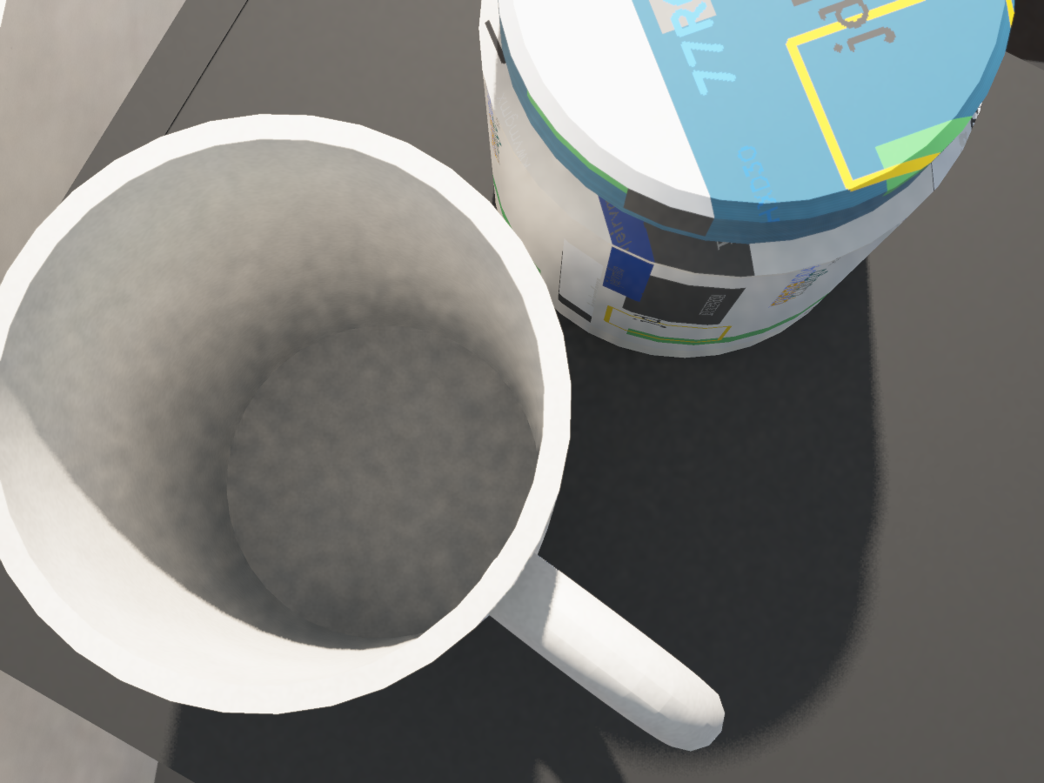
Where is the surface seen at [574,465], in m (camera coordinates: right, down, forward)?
(0.011, 0.015, 0.256)

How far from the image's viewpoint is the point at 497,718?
0.249 m

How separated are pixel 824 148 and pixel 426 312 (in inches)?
3.62

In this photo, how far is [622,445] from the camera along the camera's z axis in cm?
25.7

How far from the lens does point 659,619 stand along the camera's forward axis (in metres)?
0.252

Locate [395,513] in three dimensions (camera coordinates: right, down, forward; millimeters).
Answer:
(-25, 24, 251)

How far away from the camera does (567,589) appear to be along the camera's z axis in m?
0.156

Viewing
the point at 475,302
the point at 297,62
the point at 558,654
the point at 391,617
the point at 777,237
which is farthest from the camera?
the point at 297,62

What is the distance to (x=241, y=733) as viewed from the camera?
249mm

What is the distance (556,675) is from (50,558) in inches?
4.98

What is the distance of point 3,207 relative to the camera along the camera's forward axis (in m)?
0.548

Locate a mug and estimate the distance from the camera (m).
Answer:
(297, 429), 0.254 m

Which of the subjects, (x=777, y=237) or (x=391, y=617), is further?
(x=391, y=617)

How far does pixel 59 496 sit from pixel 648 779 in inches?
5.39

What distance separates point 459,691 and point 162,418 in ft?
0.277

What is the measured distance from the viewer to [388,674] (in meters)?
0.138

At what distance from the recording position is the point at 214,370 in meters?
0.223
